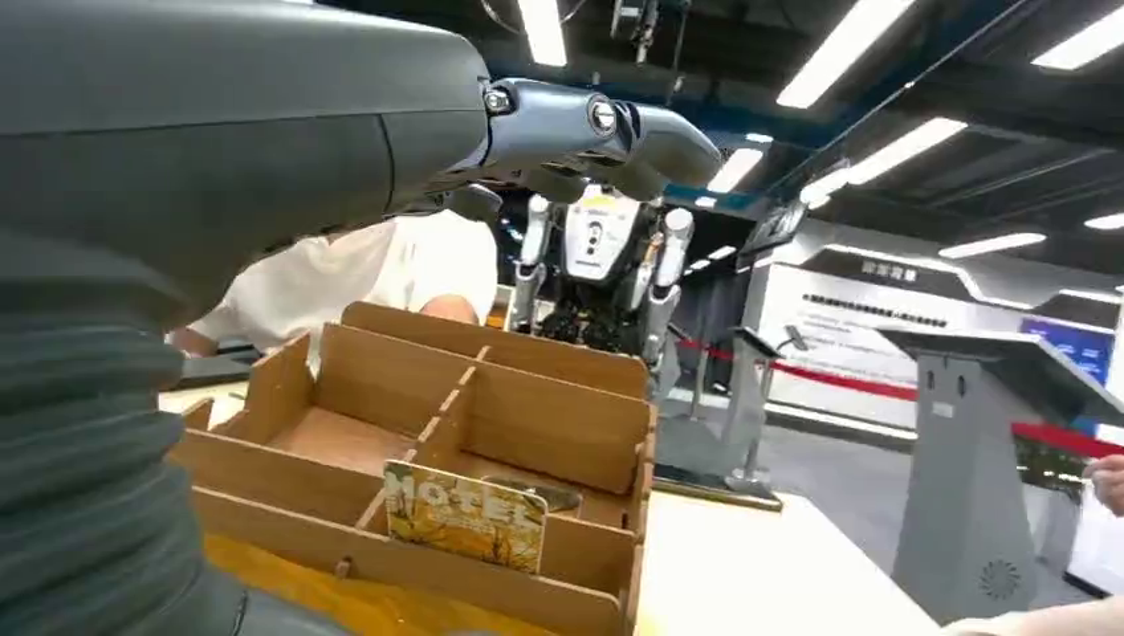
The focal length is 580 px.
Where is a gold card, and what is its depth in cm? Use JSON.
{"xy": [465, 514], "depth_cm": 16.5}
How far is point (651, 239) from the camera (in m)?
2.263
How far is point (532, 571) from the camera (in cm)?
17.0
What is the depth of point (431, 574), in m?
0.178
